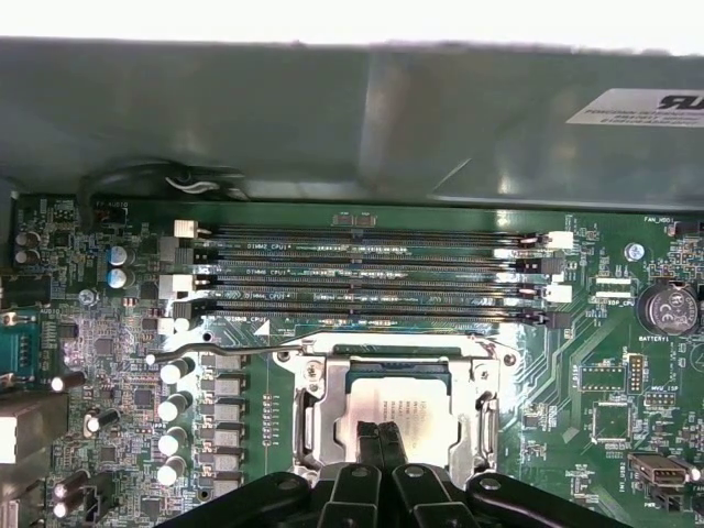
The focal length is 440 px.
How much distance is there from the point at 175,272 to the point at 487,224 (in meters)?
0.131

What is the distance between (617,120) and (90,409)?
0.678 feet

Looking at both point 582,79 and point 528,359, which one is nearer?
point 582,79

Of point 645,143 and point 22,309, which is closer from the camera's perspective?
point 645,143

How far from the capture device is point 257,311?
180 mm

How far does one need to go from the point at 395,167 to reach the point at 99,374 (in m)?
0.149

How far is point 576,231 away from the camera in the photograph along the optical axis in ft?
0.599

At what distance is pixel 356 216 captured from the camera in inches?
7.09

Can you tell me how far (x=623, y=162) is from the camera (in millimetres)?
110

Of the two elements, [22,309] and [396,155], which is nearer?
[396,155]

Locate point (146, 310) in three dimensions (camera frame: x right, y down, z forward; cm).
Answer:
(-8.6, 1.7, 18.0)

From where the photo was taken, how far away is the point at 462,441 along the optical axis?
0.574 feet

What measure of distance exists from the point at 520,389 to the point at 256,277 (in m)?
0.120

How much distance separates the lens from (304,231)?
17.9 cm

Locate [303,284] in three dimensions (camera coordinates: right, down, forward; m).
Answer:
(-0.020, 0.006, 0.180)

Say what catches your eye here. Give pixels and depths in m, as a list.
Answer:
- cpu cover (316, 410): 0.173 m

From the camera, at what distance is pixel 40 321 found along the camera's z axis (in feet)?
0.588

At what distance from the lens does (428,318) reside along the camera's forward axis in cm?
18.0
